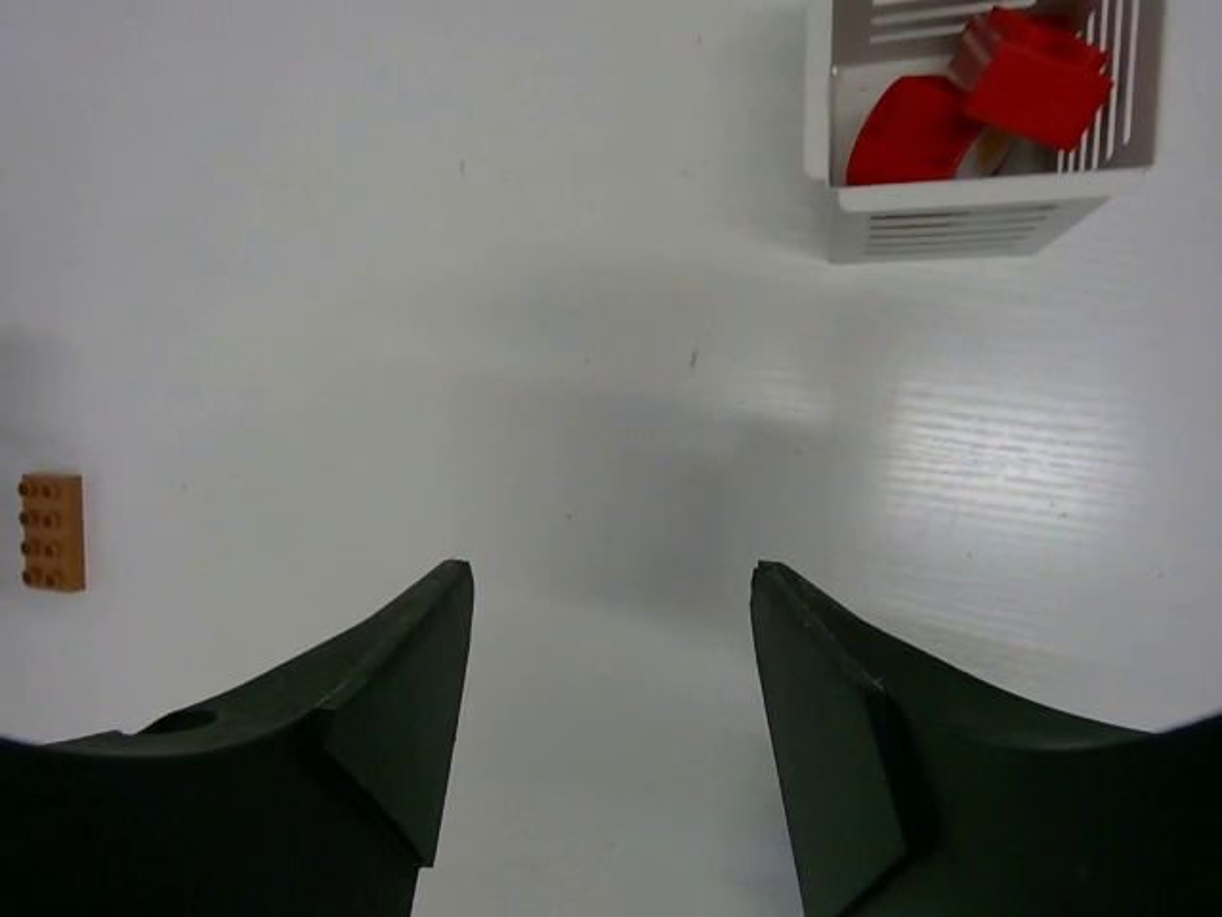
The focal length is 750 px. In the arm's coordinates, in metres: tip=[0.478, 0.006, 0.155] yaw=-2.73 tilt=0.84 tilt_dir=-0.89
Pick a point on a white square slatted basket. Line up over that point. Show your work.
White square slatted basket: pixel (863, 42)
Spot straight below the gripper: (732, 498)
Error right in the image ≈ 0.050 m
Error up in the image ≈ 0.168 m
Image right, in the arm's axes = (cos(yaw), sin(yaw)) = (cos(-2.73), sin(-2.73)) = (-0.916, -0.400)
Image up, in the arm's axes = (-sin(yaw), cos(yaw)) = (0.400, -0.916)
Move = error right × image right + error up × image up = 0.050 × (-0.916, -0.400) + 0.168 × (0.400, -0.916) = (0.021, -0.174) m
Goal = tip + move = (0.478, 0.006) + (0.021, -0.174) = (0.499, -0.168) m
Length of the move = √(0.021² + (-0.174)²) = 0.175 m
Lined up already (within 0.02 m)? 0.175 ≥ 0.02, so no
